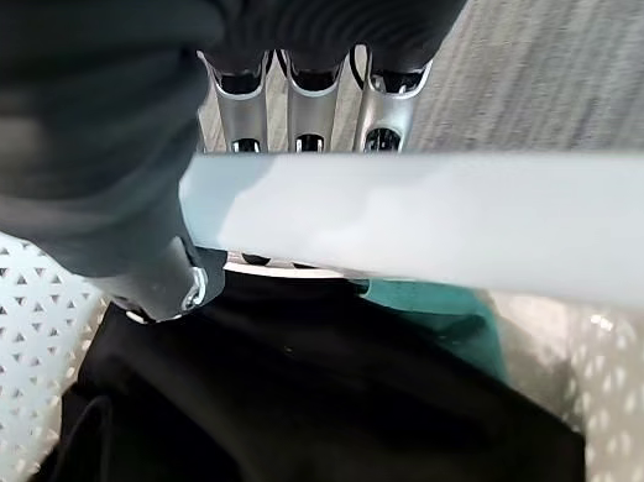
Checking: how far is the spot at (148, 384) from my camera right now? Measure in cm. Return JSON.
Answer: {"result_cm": 17.9}
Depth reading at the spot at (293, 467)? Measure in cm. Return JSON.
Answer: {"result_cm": 15.8}
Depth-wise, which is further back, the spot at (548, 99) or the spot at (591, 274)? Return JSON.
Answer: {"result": "spot at (548, 99)"}
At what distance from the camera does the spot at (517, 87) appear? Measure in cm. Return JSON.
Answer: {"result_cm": 66.6}
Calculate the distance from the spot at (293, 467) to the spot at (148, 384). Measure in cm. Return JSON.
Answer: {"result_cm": 7.9}
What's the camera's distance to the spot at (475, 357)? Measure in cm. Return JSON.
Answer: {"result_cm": 17.1}
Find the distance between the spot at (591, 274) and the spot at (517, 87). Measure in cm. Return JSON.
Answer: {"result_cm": 69.6}
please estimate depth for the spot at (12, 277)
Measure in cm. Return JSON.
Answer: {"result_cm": 15.5}
